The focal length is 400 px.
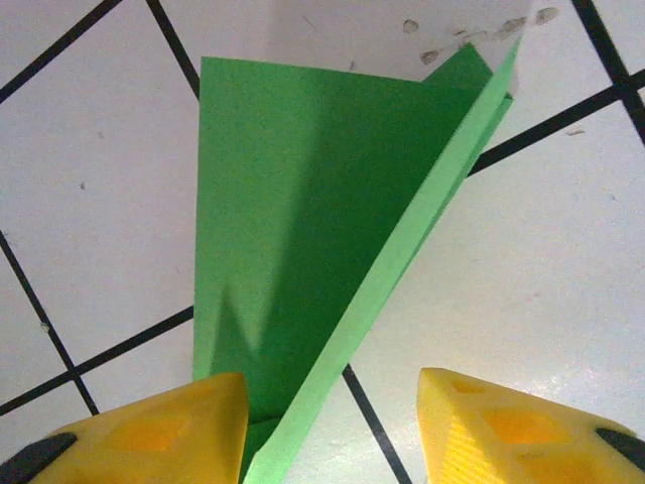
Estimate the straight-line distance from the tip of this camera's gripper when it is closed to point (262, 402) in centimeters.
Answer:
3.4

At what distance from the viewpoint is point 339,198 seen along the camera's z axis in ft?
0.349

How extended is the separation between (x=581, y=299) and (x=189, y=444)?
0.102m

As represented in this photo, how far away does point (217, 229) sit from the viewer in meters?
0.116

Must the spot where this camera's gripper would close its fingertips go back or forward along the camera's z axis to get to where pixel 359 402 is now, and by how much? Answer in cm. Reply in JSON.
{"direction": "forward", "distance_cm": 3.3}

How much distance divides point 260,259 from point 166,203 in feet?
0.139

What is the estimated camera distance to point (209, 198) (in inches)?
4.56

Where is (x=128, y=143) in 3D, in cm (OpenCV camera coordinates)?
(-6.5, -3.4, 13.2)

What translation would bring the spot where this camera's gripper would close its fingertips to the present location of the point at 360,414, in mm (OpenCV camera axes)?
(10, 19, 33)

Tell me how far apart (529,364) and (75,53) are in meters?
0.173

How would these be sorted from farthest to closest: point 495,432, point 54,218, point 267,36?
1. point 54,218
2. point 267,36
3. point 495,432

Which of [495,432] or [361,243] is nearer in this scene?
[495,432]

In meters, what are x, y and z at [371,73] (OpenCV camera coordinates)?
(0.014, -0.048, 0.110)

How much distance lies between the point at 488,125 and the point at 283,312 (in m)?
0.075

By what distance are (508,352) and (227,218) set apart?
0.292 feet

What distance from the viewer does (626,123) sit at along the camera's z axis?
0.098 m

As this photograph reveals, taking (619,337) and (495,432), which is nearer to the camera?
(495,432)

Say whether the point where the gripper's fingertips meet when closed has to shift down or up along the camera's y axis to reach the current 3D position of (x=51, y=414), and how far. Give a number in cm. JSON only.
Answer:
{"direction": "down", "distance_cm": 3.3}

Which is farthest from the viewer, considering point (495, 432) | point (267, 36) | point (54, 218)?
point (54, 218)

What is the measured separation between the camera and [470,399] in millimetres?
73

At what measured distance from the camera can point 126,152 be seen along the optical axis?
0.133m

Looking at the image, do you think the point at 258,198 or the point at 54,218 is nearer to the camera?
the point at 258,198

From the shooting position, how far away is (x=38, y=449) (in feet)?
0.202

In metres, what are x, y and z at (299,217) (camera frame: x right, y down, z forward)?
(-0.006, -0.008, 0.109)

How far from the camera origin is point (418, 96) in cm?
9.9

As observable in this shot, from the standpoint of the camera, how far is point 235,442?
83 mm
